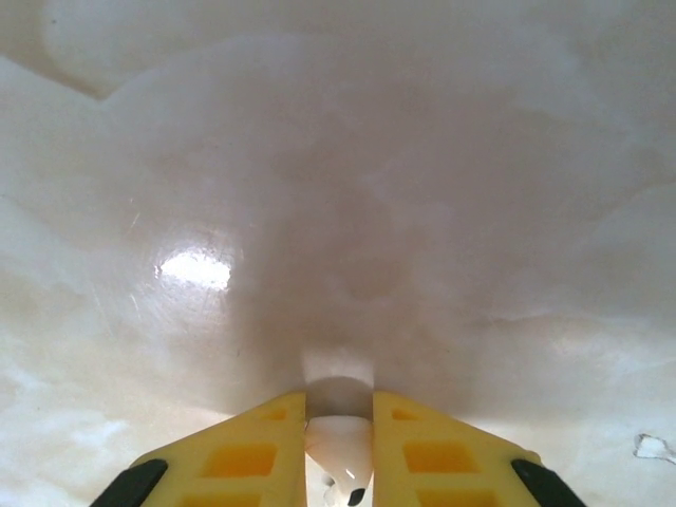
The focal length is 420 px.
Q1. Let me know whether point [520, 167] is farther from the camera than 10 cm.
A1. Nope

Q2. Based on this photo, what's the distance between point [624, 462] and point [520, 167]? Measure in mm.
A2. About 82 mm, straight-line.

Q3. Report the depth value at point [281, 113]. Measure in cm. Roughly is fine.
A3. About 7 cm.

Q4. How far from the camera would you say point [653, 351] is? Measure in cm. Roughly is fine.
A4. That's 9 cm.

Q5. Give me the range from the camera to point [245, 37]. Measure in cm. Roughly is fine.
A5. Point [245, 37] sits about 6 cm away.

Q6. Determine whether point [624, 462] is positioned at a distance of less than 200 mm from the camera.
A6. Yep

